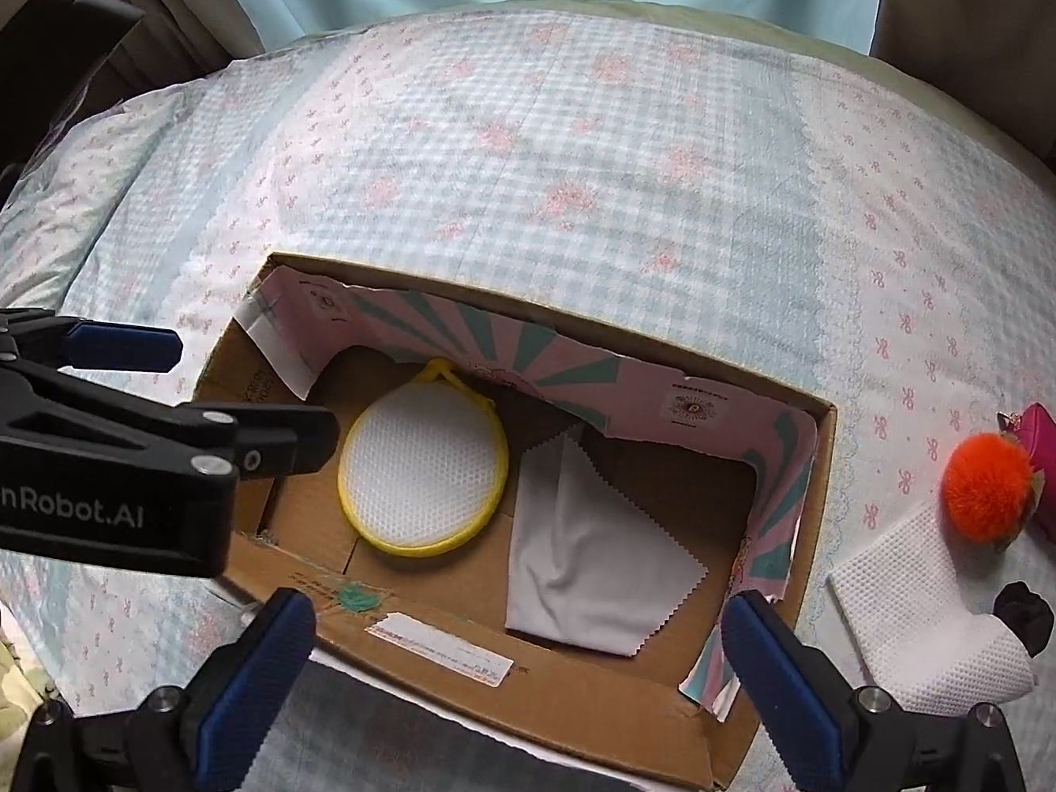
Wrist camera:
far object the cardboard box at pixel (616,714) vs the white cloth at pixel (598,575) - the white cloth
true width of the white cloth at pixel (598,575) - 4.3 inches
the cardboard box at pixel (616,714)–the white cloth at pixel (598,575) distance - 3.4 inches
